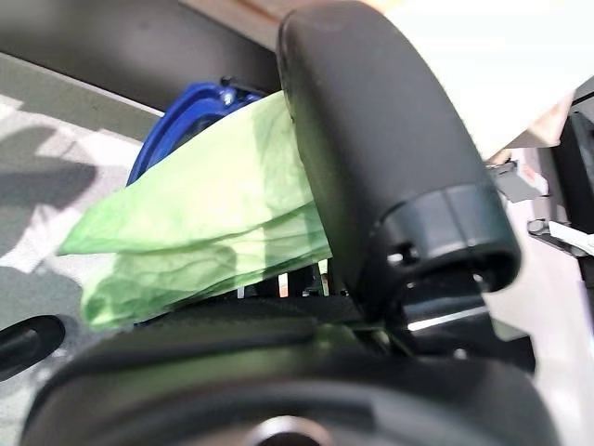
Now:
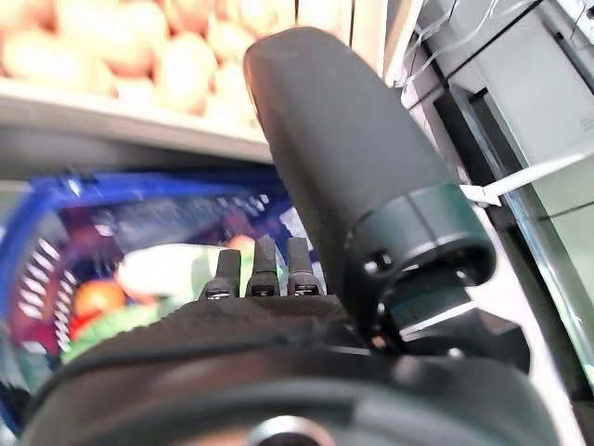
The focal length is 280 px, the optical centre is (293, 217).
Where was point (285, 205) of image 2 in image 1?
hidden
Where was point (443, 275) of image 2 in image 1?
on the gripper
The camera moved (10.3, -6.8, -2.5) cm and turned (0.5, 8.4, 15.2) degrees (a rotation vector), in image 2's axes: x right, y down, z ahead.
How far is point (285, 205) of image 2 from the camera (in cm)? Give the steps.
In image 1: hidden, so can't triangulate
Depth ≈ 53.2 cm
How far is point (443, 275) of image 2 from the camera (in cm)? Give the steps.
In image 1: it moves with the camera, so can't triangulate
Depth ≈ 5.6 cm
